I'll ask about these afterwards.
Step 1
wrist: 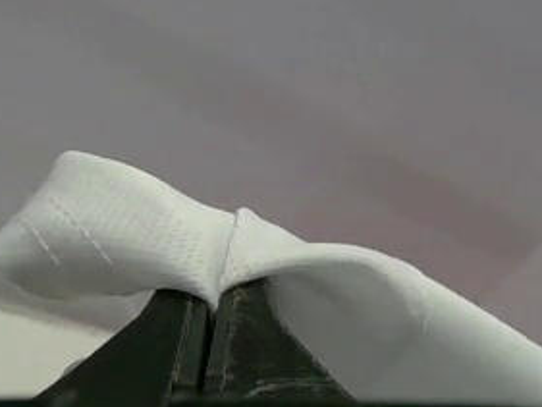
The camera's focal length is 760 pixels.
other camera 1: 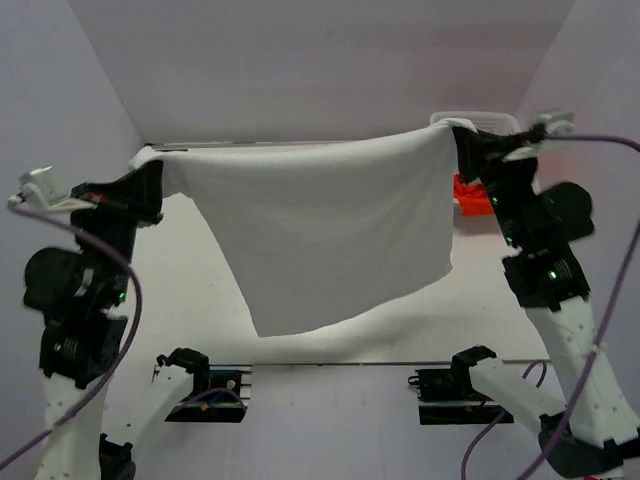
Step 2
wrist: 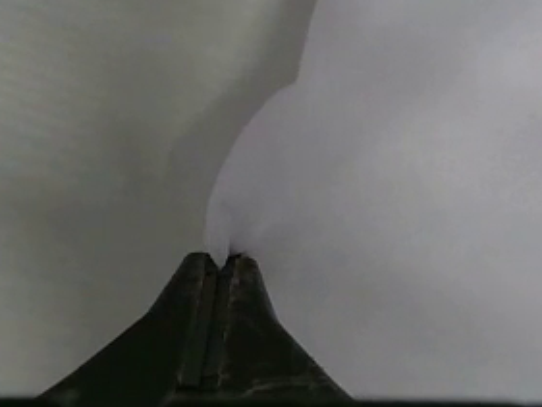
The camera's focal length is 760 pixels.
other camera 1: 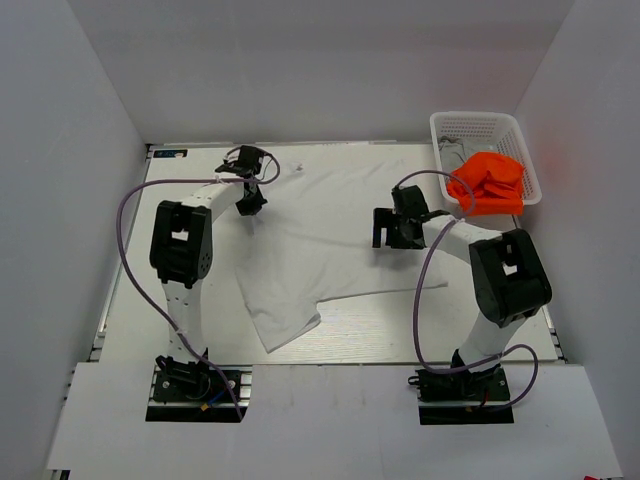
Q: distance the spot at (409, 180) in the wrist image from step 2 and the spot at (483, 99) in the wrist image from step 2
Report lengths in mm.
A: roughly 22 mm
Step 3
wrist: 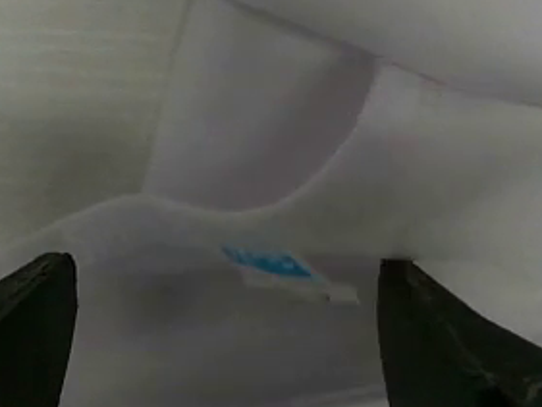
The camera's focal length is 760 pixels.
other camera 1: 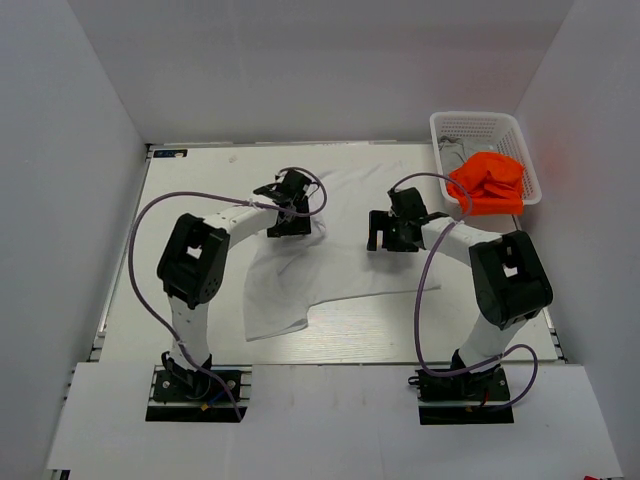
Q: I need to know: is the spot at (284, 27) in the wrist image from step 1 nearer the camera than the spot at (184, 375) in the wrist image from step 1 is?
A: no
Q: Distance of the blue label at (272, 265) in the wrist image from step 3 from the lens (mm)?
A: roughly 157 mm
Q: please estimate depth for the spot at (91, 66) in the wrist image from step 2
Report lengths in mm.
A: roughly 146 mm
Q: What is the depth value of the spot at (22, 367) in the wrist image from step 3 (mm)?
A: roughly 117 mm
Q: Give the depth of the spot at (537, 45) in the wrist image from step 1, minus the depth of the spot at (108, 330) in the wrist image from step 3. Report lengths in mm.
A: 712 mm
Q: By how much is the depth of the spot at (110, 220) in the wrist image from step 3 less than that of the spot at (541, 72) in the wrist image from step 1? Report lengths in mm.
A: 748 mm
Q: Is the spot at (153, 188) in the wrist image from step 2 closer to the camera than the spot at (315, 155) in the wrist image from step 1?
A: yes
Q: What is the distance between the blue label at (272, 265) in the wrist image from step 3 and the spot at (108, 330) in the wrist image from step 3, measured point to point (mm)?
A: roughly 40 mm
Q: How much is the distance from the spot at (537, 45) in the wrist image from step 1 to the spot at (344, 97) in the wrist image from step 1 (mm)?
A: roughly 236 mm
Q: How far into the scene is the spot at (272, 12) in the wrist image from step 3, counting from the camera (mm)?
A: roughly 142 mm
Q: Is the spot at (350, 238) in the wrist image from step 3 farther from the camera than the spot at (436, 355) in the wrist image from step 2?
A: no
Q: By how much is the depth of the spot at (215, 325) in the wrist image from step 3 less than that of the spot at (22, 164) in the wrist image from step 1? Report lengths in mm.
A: 621 mm
